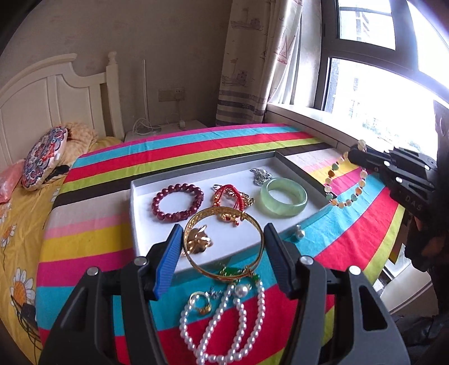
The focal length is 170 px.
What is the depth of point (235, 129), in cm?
57.3
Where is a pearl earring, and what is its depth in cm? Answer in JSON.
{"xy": [299, 232], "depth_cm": 21.0}
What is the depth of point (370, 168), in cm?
13.7
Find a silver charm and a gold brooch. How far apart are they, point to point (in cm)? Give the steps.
Silver charm: at (261, 175), depth ≈ 31.3 cm
Gold brooch: at (198, 240), depth ≈ 19.1 cm
Difference in the image plane ≈ 12.7 cm
Depth difference = 31.3 − 19.1 = 12.2 cm
Straight-line distance = √(difference in the image plane² + depth difference²) = √(12.7² + 12.2²) = 17.6 cm
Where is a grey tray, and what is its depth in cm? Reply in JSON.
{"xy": [146, 213], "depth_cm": 23.3}
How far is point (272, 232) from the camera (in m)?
0.099
